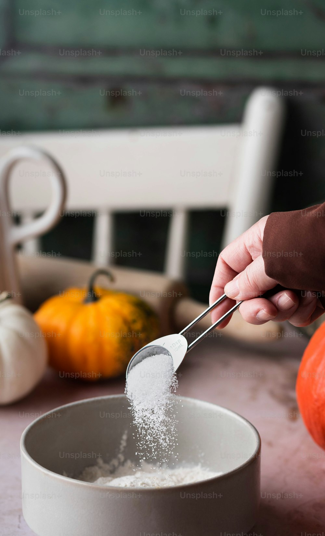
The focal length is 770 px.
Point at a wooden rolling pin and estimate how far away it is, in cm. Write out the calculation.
Position in the image: (133, 283)
Endpoints: (19, 266), (281, 330)
Size in pixels = √((281 - 19)² + (330 - 266)²) = 270 px
Real size ≈ 32.9 cm
Distance = focal length × real size / size in pixels = 770 × 32.9 / 270 = 93.8 cm
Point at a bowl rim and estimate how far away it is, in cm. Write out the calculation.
Position in the image: (127, 488)
Endpoints: (22, 450), (260, 450)
Size in pixels = 260 - 22 = 238 px
Real size ≈ 15.5 cm
Distance = focal length × real size / size in pixels = 770 × 15.5 / 238 = 50.1 cm
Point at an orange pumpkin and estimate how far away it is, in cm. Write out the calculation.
Position in the image: (95, 330)
Endpoints: (45, 336), (158, 324)
Size in pixels = √((158 - 45)² + (336 - 324)²) = 114 px
Real size ≈ 11.8 cm
Distance = focal length × real size / size in pixels = 770 × 11.8 / 114 = 79.7 cm
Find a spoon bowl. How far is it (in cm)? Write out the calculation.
Position in the image: (162, 347)
Endpoints: (130, 360), (187, 343)
Size in pixels = √((187 - 130)² + (360 - 343)²) = 59 px
Real size ≈ 4.7 cm
Distance = focal length × real size / size in pixels = 770 × 4.7 / 59 = 61.3 cm
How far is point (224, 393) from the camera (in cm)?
76.3
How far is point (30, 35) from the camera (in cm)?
122.5
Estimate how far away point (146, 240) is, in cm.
127.0
